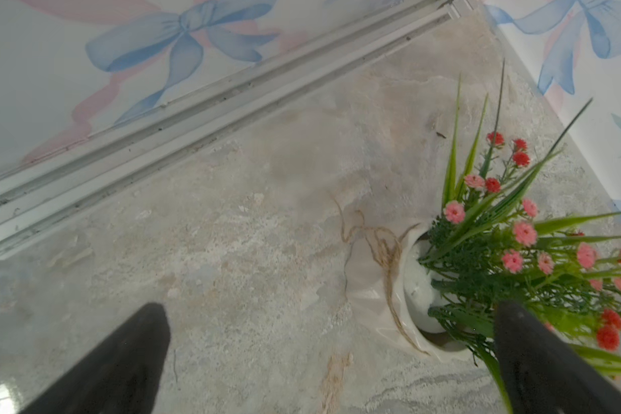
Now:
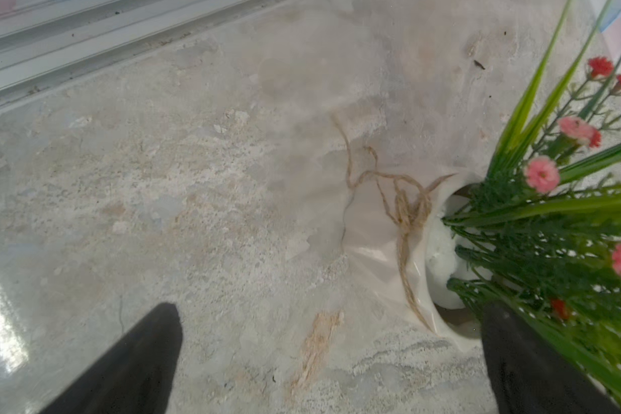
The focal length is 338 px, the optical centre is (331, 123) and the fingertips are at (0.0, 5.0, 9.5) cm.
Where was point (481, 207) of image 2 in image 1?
[436, 244]
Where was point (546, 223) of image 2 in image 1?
[473, 247]
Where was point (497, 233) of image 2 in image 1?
[451, 262]
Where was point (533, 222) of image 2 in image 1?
[465, 248]
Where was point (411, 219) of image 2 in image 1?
[389, 259]
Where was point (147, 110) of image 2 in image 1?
[190, 200]
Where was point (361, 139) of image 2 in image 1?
[352, 205]
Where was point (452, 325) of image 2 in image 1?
[435, 344]
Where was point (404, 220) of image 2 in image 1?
[384, 260]
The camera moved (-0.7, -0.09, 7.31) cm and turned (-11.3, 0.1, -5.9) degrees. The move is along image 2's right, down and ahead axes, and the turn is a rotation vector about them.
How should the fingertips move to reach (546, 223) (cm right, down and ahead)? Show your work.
In image 1: (473, 247)
Lens distortion: small
Without the rotation = (473, 247) rotated by (11.3, -0.1, 5.9) degrees = (455, 189)
Shift in x = 455 - 546 = -91 px
Pixels from centre = 455 - 331 = 124 px
Depth = (focal length × move right - pixels from centre × move ahead) / shift = (338 × (-0.7) - 124 × 7.31) / (-91) = (-236.6 - 906.44) / (-91) = -1143.04 / (-91) = 12.6 cm
Right of the camera ≈ 8.1 cm
Down from the camera ≈ 3.5 cm
From the fingertips = (right, down, depth) - fingertips = (8.1, 3.5, 12.6) - (0.0, 5.0, 9.5) = (8.1, -1.5, 3.1) cm
Would the fingertips close on that exact spot? no
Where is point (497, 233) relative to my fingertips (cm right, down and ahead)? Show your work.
In image 1: (451, 262)
Lens distortion: small
Without the rotation = (451, 262) rotated by (11.3, -0.1, 5.9) degrees = (432, 200)
Shift in x = 432 - 497 = -65 px
Pixels from centre = 432 - 331 = 101 px
Depth = (focal length × move right - pixels from centre × move ahead) / shift = (338 × (-0.7) - 101 × 7.31) / (-65) = (-236.6 - 738.31) / (-65) = -974.91 / (-65) = 15.0 cm
Right of the camera ≈ 7.4 cm
Down from the camera ≈ 4.6 cm
From the fingertips = (right, down, depth) - fingertips = (7.4, 4.6, 15.0) - (0.0, 5.0, 9.5) = (7.4, -0.4, 5.5) cm
Would the fingertips close on that exact spot? no
